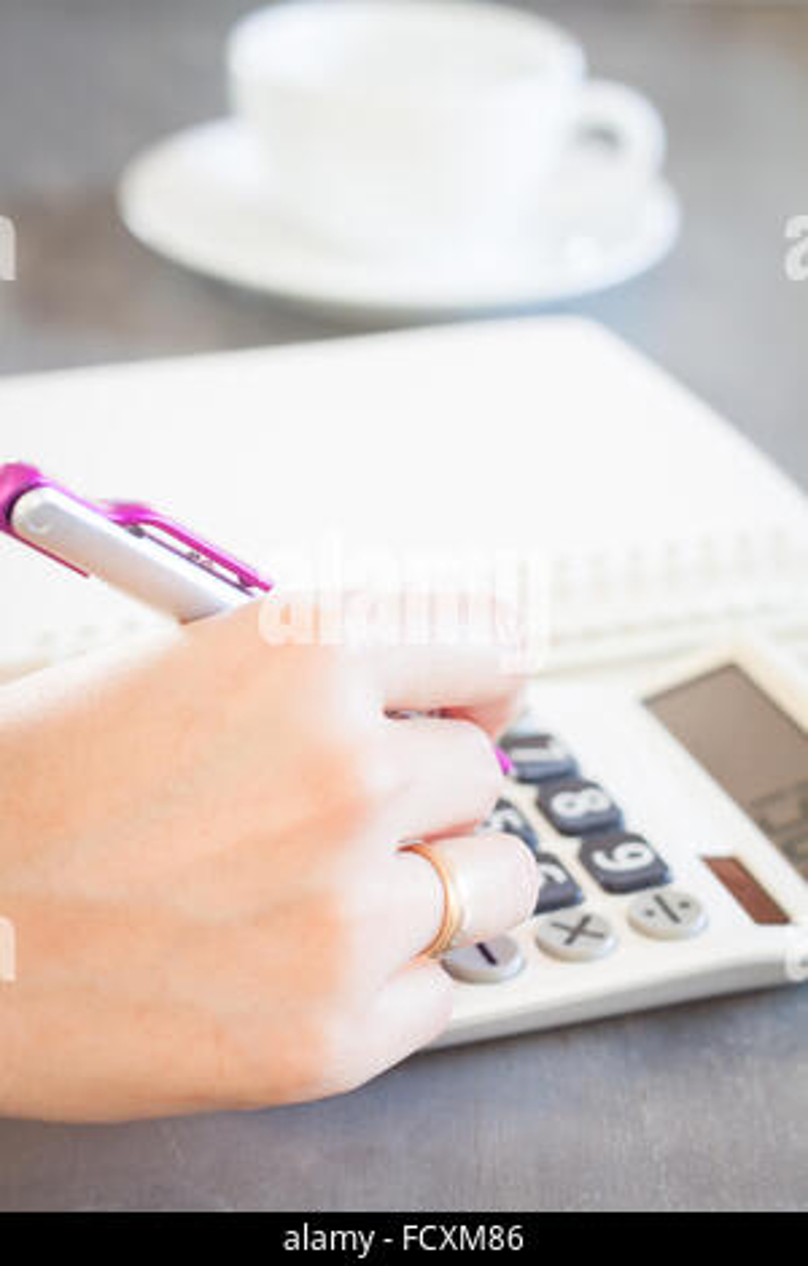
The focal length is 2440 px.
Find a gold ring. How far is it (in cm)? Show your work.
Position in the image: (451, 901)
Endpoints: (426, 844), (451, 946)
Size in pixels = √((451 - 426)² + (946 - 844)²) = 105 px
True size ≈ 1.7 cm
Distance = focal length · true size / size in pixels = 2440 · 1.7 / 105 = 39.5 cm
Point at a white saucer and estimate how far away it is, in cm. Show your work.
Position in the image: (276, 259)
Endpoints: (125, 211), (658, 259)
Size in pixels = √((658 - 125)² + (259 - 211)²) = 535 px
True size ≈ 15.7 cm
Distance = focal length · true size / size in pixels = 2440 · 15.7 / 535 = 71.6 cm
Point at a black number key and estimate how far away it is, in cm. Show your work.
Position in the image: (623, 863)
Endpoints: (580, 852), (671, 876)
Size in pixels = √((671 - 580)² + (876 - 852)²) = 94 px
True size ≈ 1.7 cm
Distance = focal length · true size / size in pixels = 2440 · 1.7 / 94 = 44.1 cm
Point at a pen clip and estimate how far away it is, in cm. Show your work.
Position in the image: (187, 540)
Endpoints: (106, 502), (270, 588)
Size in pixels = √((270 - 106)² + (588 - 502)²) = 185 px
True size ≈ 3.1 cm
Distance = focal length · true size / size in pixels = 2440 · 3.1 / 185 = 40.9 cm
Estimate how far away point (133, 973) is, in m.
0.387
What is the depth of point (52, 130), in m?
0.866
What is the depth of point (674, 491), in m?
0.557
